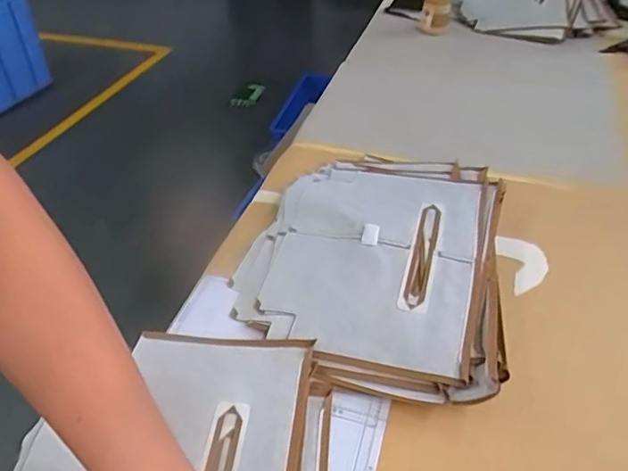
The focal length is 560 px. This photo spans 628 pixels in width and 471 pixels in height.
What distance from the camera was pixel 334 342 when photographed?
1.872ft

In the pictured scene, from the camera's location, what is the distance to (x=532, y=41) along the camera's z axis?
1.232m

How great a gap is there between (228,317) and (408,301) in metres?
0.199

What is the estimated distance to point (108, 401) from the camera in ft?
1.096

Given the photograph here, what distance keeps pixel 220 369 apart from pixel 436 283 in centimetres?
25.2

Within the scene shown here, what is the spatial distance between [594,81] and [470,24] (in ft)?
1.039

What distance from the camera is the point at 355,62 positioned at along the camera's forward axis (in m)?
1.359

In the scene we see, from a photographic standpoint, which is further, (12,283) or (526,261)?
(526,261)

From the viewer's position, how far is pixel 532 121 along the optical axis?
1.205m

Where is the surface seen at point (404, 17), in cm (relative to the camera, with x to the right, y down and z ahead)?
(21.8, -52.6, 134.1)

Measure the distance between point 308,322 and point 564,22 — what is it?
100.4 centimetres

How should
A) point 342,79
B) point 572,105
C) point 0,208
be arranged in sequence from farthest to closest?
point 342,79, point 572,105, point 0,208

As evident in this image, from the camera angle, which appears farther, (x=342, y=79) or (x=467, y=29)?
(x=342, y=79)

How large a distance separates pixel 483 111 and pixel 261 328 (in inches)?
34.83

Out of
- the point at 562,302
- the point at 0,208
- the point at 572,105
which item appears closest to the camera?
the point at 0,208

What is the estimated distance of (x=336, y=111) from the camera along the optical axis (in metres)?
1.542

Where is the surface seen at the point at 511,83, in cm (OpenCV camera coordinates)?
(40.6, -31.3, 114.3)

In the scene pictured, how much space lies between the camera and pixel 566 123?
116.1 cm

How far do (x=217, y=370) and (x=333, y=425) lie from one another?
5.02 inches

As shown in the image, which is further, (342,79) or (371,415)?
(342,79)

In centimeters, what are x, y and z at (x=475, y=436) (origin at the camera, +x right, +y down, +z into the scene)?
(14.6, 18.1, 50.1)

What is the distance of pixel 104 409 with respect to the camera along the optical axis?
33.1 cm

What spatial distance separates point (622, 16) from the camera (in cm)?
125.3
